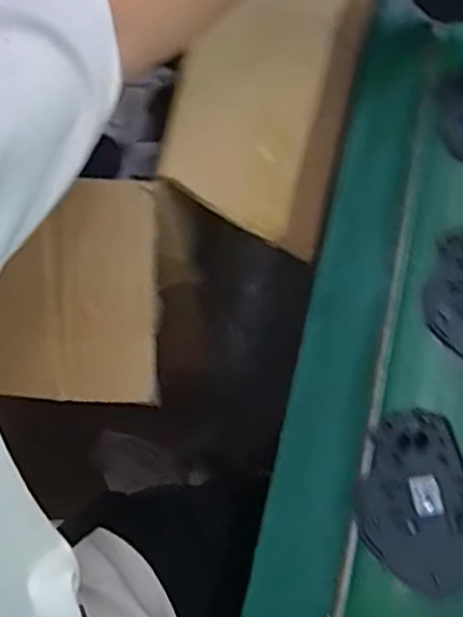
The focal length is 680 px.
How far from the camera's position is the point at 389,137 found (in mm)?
556

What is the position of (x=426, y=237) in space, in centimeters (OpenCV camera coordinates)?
(14.5, -5.2, 50.8)

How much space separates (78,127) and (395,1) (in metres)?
0.381

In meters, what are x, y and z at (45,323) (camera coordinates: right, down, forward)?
(-0.140, 0.011, 0.517)

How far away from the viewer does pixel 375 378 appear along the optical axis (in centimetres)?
46.2

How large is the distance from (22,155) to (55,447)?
37.23 inches

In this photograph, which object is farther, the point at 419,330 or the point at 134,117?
the point at 134,117

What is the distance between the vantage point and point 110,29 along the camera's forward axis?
33.7cm

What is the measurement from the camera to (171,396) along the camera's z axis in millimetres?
1139

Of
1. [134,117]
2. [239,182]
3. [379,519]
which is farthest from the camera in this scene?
[134,117]

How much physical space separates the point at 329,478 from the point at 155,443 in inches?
29.62

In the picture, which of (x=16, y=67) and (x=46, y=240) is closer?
(x=16, y=67)

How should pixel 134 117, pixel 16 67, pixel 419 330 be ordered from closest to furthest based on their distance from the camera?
pixel 16 67 → pixel 419 330 → pixel 134 117

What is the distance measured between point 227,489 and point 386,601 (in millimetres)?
269

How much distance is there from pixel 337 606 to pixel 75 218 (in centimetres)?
31.2

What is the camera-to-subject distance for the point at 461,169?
0.537 m

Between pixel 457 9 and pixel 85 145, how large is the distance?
39.5 cm

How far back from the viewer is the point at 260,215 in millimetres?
542

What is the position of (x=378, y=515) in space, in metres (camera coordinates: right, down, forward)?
(0.093, 0.131, 0.427)

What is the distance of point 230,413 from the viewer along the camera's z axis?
44.53 inches

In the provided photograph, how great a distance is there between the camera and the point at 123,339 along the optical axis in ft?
1.713

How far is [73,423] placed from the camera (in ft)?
3.823

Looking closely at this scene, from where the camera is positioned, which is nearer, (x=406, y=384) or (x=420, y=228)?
(x=406, y=384)
